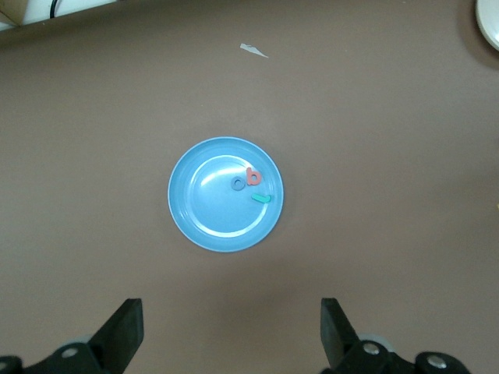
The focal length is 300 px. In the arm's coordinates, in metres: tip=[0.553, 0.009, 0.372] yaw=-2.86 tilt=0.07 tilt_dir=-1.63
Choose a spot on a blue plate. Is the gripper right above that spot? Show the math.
Blue plate: pixel (222, 209)
Spot straight below the gripper: (242, 220)
Gap right in the image ≈ -0.034 m
Gap up in the image ≈ 0.019 m
Image right, in the arm's axes = (cos(yaw), sin(yaw)) = (cos(-2.86), sin(-2.86)) = (-0.961, -0.278)
Image up, in the arm's axes = (-sin(yaw), cos(yaw)) = (0.278, -0.961)
Move = gap right * image right + gap up * image up = -0.034 * (-0.961, -0.278) + 0.019 * (0.278, -0.961) = (0.038, -0.009) m
New position = tip + move = (0.553, 0.009) + (0.038, -0.009) = (0.591, 0.000) m
Distance to move = sqrt(0.038^2 + (-0.009)^2) = 0.039 m
Lined up (within 0.02 m)? 0.039 >= 0.02, so no
